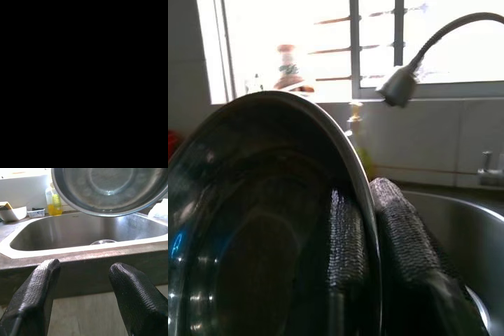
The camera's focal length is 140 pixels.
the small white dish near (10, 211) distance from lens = 615 mm
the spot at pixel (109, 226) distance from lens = 701 mm
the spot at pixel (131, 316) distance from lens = 71 mm
